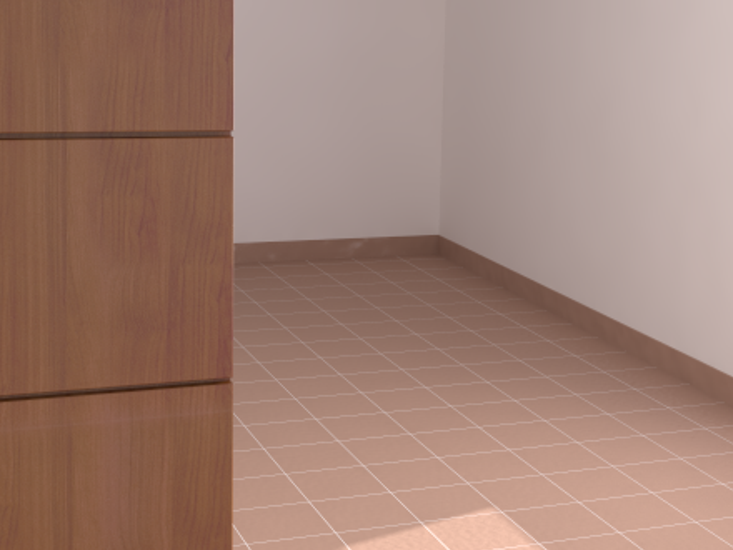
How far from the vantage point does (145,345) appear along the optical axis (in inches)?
93.1

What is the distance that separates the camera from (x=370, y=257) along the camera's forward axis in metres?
7.53

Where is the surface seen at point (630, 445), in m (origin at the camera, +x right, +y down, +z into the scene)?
(0.83, 0.54, 4.63)

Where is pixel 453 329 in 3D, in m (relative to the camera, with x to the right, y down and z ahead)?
(0.36, 0.22, 6.08)

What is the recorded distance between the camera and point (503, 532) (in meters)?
3.91

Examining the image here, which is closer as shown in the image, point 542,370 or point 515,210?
point 542,370

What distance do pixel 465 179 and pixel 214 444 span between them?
195 inches

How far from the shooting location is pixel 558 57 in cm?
623

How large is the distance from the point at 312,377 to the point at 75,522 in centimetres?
298

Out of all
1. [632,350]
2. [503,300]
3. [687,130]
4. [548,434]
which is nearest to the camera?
[548,434]

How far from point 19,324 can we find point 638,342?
3.73 m

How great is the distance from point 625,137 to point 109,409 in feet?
12.2

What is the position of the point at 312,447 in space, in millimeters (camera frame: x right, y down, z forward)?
(-163, 530, 4588)

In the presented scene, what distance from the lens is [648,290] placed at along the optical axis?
18.4 ft

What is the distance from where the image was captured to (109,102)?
7.44 feet

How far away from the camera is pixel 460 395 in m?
5.15

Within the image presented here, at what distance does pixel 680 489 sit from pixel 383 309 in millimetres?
2374

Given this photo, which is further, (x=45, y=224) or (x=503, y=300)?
(x=503, y=300)

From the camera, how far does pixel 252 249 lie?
7.33 metres

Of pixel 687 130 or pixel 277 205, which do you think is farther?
pixel 277 205

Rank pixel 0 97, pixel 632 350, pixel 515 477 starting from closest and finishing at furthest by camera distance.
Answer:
pixel 0 97 → pixel 515 477 → pixel 632 350

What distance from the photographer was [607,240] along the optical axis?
5.90m

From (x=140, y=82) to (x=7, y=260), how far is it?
0.33 m
